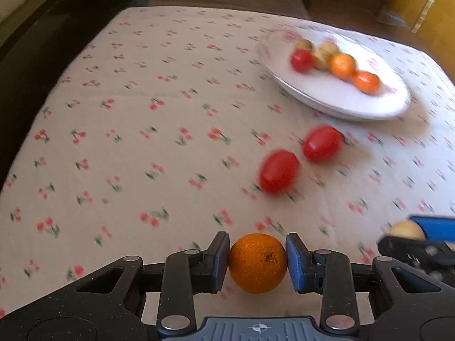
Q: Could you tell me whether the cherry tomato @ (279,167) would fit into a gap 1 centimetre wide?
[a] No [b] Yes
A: [a] No
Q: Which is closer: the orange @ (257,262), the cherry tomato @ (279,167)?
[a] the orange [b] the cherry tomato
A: [a] the orange
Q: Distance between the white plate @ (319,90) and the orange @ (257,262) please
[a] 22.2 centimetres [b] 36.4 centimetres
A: [a] 22.2 centimetres
